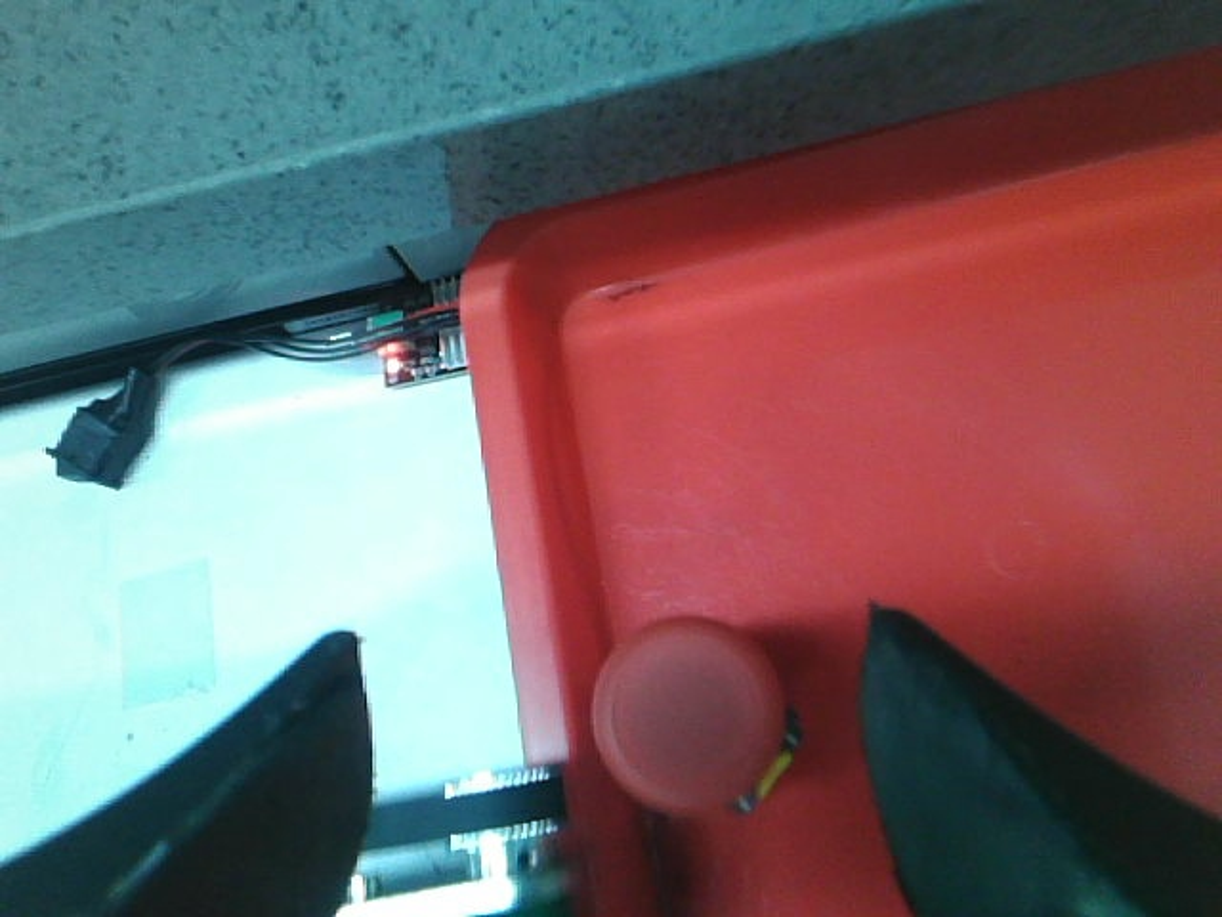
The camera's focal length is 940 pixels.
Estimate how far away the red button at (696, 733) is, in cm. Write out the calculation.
Real span ≈ 3.6 cm
Edge pixels: (696, 619), (696, 814)
Span in the image = 814 - 619 = 195 px
Distance = focal length × real span / span in the image = 940 × 3.6 / 195 = 17.4 cm
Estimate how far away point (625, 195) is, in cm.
26.4
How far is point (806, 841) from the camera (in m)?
0.241
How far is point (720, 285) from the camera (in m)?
0.290
